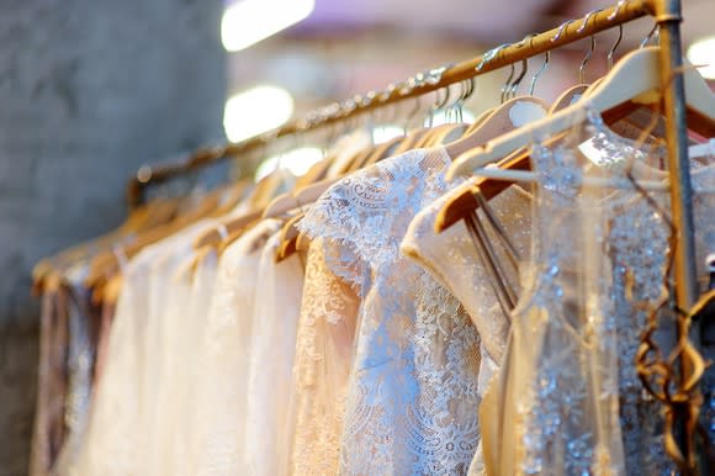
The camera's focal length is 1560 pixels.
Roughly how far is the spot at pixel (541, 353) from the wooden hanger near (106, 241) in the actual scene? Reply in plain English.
Roughly 1.69 meters.
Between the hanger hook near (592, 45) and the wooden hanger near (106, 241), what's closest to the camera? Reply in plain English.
Going with the hanger hook.
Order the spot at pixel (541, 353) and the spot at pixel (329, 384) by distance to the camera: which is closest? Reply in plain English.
The spot at pixel (541, 353) sits closer.
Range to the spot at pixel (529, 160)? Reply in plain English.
Close to 1.83 meters.
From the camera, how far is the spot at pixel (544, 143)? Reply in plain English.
That's 1.79 meters.
